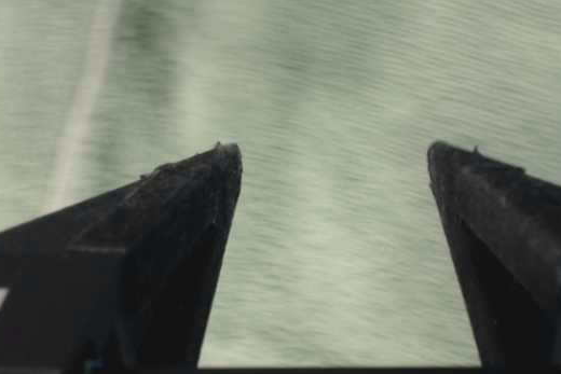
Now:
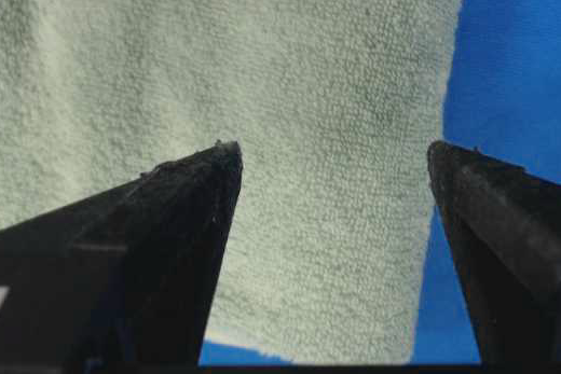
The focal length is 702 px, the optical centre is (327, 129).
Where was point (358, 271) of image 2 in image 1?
hidden
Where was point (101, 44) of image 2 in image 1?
[251, 110]
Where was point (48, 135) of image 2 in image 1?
hidden
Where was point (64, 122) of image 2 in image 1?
hidden
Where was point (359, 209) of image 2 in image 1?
hidden
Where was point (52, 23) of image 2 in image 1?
[201, 84]
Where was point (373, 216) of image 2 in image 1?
hidden
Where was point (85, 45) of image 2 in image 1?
[234, 110]
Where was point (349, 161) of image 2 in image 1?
hidden
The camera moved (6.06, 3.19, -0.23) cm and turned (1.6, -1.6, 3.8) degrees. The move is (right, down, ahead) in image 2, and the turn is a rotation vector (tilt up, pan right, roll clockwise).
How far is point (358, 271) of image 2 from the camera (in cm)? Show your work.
Match in image 1: hidden, so can't triangulate
Estimated depth ≈ 23.6 cm
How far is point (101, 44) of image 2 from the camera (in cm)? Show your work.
Match in image 1: (251, 110)
Lens distortion: small
Corrected for the turn = (251, 110) rotated by (-1.6, 1.6, -3.8) degrees = (270, 134)
Disparity in x = 270 − 101 = 169 px
Pixels from centre = 270 − 327 = -57 px
Depth = (focal length × move right − pixels from centre × move ahead) ÷ disparity = (702 × 6.06 − (-57) × (-0.23)) ÷ 169 = (4254.12 − 13.11) ÷ 169 = 4241.01 ÷ 169 = 25.1 cm
